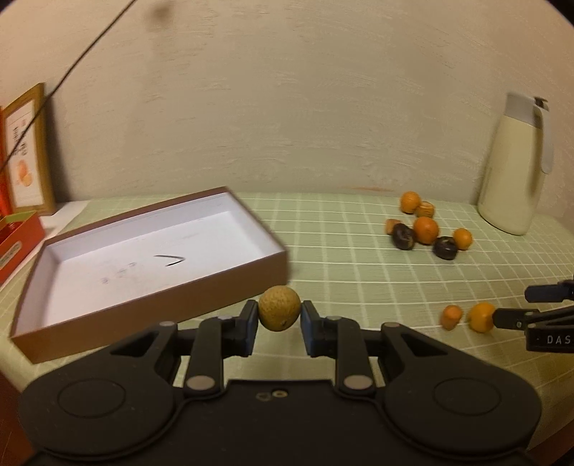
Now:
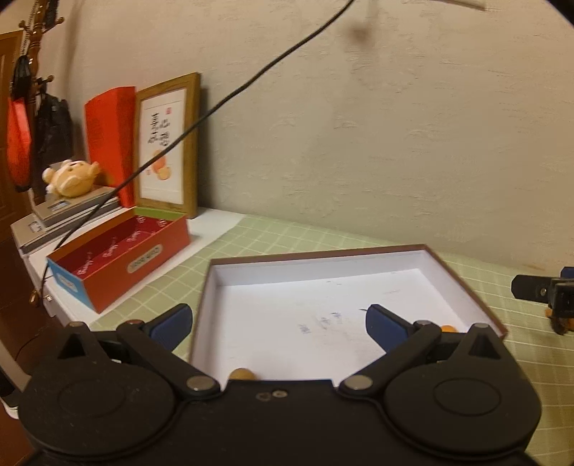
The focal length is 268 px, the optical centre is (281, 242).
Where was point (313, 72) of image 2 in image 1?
[125, 58]
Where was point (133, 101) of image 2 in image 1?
[1, 120]
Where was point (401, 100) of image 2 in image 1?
[197, 61]
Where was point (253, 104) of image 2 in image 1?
[83, 99]
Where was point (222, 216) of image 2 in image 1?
[73, 206]
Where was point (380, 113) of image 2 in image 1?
[180, 78]
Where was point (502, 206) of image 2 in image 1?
[319, 134]
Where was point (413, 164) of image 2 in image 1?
[215, 116]
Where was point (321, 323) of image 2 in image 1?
[120, 274]
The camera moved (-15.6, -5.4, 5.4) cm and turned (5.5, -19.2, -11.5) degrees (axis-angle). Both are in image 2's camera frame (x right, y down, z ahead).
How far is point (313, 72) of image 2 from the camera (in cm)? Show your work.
In image 1: (125, 58)
Lens distortion: too large to triangulate
Depth ≈ 42.8 cm
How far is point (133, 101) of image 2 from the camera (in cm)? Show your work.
In image 1: (1, 120)
Lens distortion: too large to triangulate
Depth ≈ 60.7 cm
